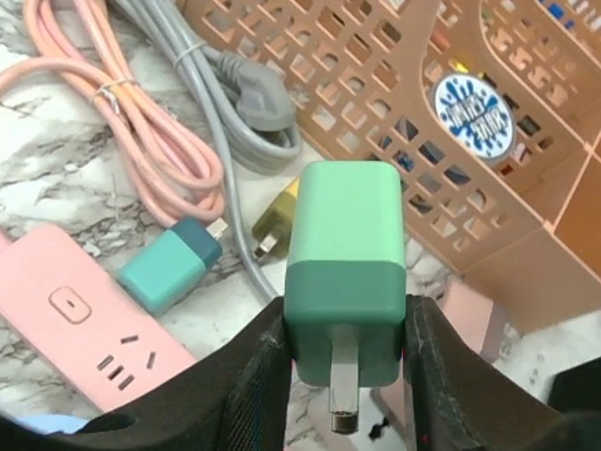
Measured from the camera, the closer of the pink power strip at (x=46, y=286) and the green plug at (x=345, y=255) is the green plug.
